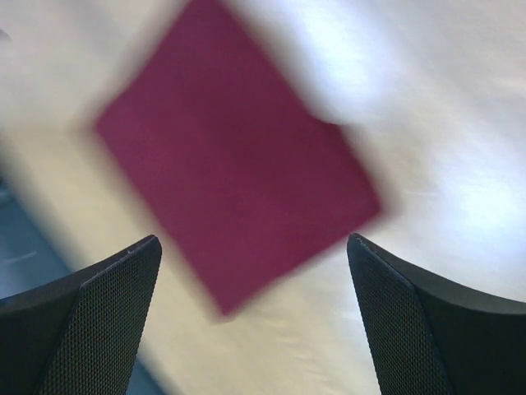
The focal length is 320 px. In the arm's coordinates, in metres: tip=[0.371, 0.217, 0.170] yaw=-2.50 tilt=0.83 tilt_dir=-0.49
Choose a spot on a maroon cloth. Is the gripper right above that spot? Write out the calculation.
Maroon cloth: pixel (256, 184)
Where the gripper would land: (330, 199)
Gap right in the image ≈ -0.072 m
Gap up in the image ≈ 0.011 m
Image right, in the arm's axes = (cos(yaw), sin(yaw)) = (cos(-2.50), sin(-2.50)) = (-0.801, -0.598)
Image up, in the arm's axes = (-sin(yaw), cos(yaw)) = (0.598, -0.801)
Move = gap right × image right + gap up × image up = -0.072 × (-0.801, -0.598) + 0.011 × (0.598, -0.801) = (0.064, 0.034) m
New position = tip + move = (0.371, 0.217) + (0.064, 0.034) = (0.435, 0.251) m
Length of the move = √(0.064² + 0.034²) = 0.072 m
Lined up (within 0.02 m)? 0.072 ≥ 0.02, so no
